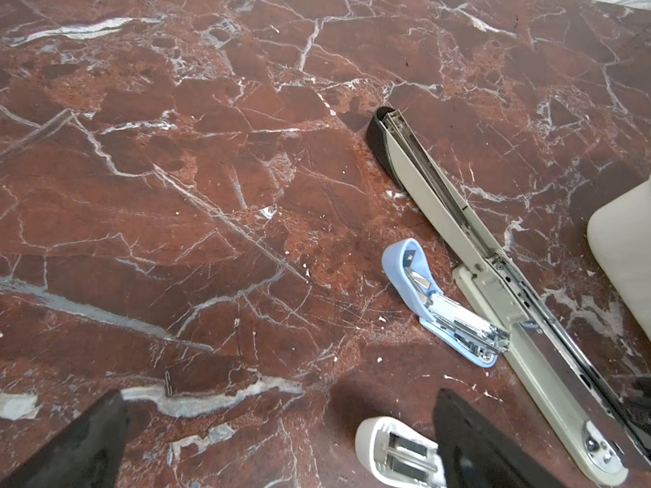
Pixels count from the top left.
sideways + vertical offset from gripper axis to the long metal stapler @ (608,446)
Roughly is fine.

It's 21 cm right and 12 cm down.

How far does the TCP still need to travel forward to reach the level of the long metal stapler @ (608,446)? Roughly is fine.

Still 6 cm.

